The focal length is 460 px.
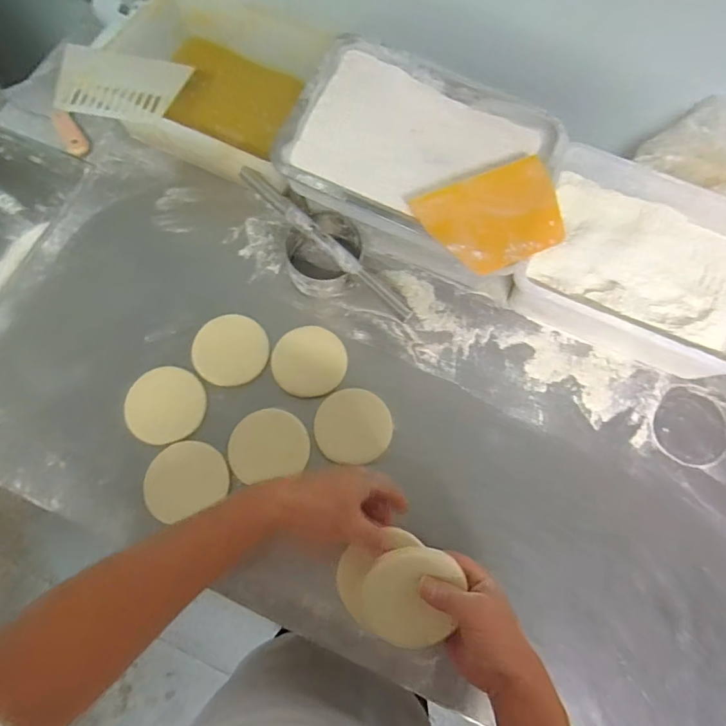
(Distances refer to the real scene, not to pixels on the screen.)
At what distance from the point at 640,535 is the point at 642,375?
0.734 ft

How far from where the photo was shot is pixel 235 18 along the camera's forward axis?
79.1 centimetres

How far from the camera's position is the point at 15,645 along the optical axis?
302 mm

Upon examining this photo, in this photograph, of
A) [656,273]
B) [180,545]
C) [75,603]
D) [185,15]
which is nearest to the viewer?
[75,603]

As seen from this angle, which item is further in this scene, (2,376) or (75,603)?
(2,376)

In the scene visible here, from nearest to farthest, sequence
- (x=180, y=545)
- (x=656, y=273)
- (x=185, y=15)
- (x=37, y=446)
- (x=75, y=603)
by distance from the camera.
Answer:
(x=75, y=603) → (x=180, y=545) → (x=37, y=446) → (x=656, y=273) → (x=185, y=15)

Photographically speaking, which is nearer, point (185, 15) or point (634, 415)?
point (634, 415)

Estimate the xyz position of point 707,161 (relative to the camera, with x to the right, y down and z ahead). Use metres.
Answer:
(0.477, -0.279, 0.632)

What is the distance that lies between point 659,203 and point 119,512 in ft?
2.83

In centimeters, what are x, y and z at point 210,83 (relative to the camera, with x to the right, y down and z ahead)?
(-25.8, -47.1, 77.0)

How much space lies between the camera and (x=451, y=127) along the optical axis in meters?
0.67

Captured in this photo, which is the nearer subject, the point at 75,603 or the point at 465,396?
the point at 75,603

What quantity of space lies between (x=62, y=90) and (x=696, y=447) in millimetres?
1042

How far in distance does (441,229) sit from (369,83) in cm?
27.1

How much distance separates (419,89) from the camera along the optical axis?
673mm

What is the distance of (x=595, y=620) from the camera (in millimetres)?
572

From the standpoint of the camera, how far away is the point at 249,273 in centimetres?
68.3

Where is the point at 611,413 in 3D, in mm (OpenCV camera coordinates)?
(352, 72, 646)

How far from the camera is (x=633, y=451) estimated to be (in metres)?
0.63

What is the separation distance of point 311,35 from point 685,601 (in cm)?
109.7

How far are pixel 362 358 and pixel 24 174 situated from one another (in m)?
0.62

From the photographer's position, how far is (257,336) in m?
0.64

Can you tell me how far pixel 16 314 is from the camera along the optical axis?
0.64 metres
